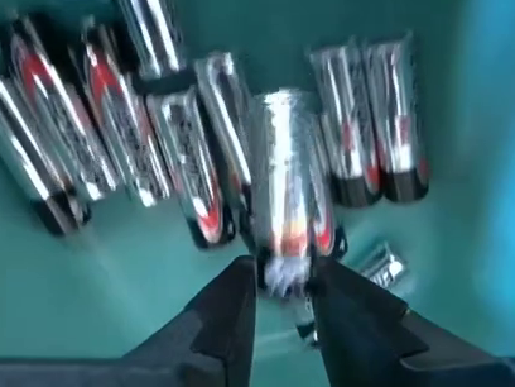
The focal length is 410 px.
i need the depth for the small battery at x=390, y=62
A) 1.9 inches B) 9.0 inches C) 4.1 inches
C)
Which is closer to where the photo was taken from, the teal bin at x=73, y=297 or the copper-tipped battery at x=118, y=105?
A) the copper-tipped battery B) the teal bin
A)
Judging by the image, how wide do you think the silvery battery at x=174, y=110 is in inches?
0.5 inches.
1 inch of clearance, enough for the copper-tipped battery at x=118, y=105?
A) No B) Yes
B)
